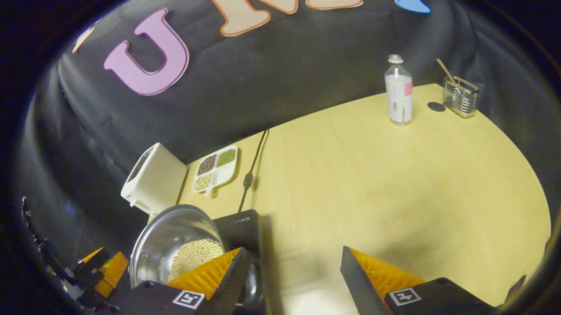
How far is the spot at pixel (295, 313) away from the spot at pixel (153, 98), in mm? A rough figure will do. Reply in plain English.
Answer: Best guess: 666 millimeters.
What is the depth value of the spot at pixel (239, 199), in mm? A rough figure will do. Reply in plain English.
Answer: It's about 416 millimeters away.
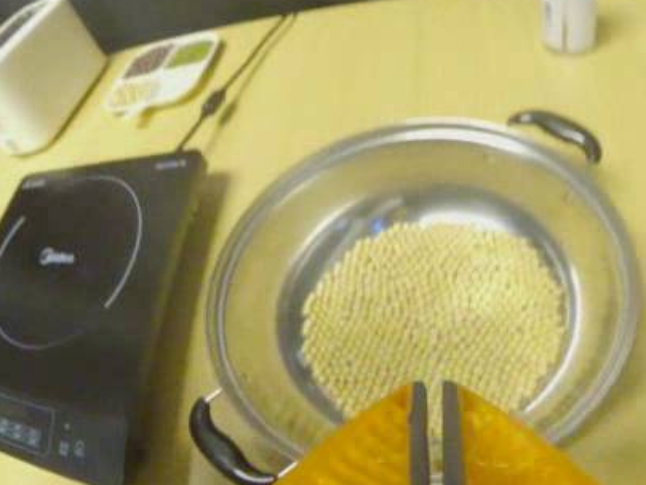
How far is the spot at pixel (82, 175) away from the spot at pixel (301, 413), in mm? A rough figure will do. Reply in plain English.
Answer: Best guess: 361 millimeters.
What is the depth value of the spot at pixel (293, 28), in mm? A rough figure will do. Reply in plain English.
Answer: It's about 666 millimeters away.
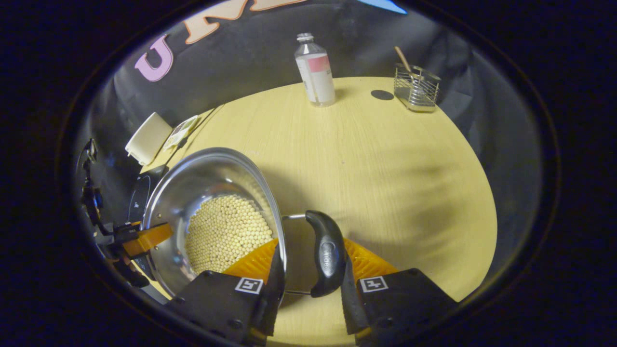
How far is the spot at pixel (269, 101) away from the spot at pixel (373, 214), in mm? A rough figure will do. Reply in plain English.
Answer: Best guess: 399 millimeters.
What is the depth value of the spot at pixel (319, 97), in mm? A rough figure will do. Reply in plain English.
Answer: It's about 276 millimeters away.
